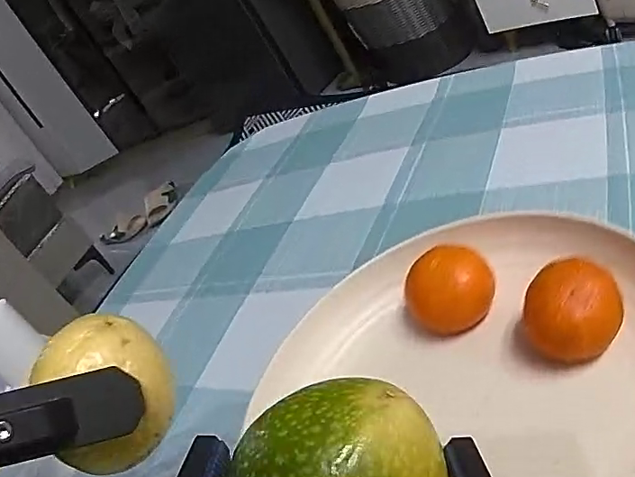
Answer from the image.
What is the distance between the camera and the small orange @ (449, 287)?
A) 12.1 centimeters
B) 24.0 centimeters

B

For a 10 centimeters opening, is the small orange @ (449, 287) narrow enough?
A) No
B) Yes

B

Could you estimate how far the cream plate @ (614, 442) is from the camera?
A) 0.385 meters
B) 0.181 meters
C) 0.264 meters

B

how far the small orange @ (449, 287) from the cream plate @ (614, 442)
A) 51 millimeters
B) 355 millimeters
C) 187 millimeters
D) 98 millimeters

D

